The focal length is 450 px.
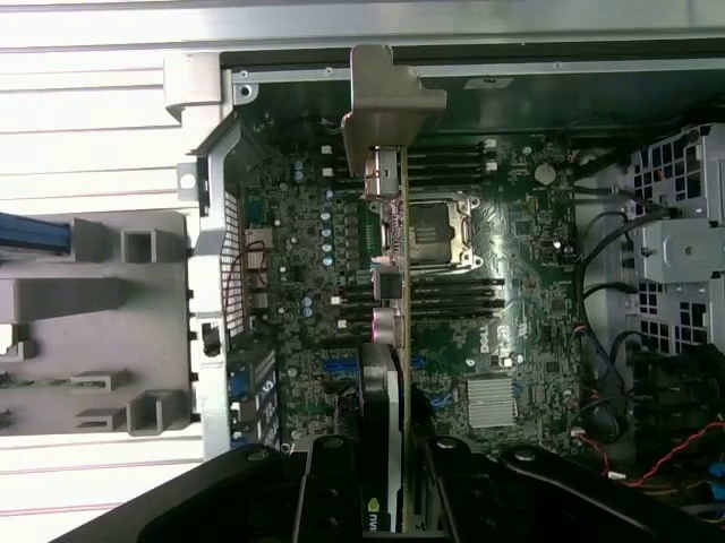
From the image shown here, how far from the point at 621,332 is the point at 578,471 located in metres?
0.402

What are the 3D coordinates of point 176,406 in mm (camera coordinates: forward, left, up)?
(408, 170, -120)

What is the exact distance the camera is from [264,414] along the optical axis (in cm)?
33.9

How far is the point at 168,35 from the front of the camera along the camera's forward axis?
42.6 centimetres

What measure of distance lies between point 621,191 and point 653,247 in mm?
113

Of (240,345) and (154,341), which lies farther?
(154,341)

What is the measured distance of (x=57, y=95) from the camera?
16.70 inches

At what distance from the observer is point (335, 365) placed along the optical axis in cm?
41.0

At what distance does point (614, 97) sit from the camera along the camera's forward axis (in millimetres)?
324

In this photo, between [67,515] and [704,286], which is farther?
[67,515]

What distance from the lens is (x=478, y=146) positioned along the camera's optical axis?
0.409m

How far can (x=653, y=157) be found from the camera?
40.0 centimetres

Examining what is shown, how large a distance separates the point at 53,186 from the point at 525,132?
1.480ft

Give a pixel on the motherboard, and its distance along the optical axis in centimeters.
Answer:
(510,283), 41.6 centimeters

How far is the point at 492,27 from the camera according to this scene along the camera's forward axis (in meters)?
0.429

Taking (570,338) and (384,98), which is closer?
(384,98)

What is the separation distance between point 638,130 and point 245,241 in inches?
14.70

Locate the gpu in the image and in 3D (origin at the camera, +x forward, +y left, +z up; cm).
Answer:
(383, 407), at (13.4, -0.7, -3.9)

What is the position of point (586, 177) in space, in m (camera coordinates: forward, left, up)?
(0.434, -0.220, 0.098)
